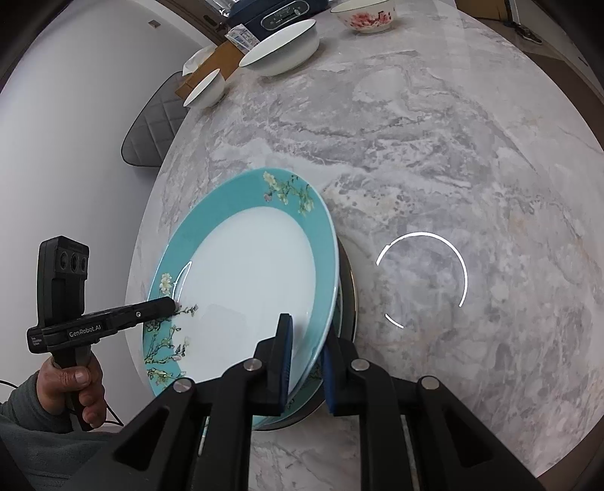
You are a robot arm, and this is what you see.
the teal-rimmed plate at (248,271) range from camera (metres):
0.185
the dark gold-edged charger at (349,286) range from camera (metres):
0.143
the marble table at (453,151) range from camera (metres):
0.129
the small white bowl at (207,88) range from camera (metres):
0.340
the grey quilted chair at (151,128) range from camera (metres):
0.658
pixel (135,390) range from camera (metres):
0.668
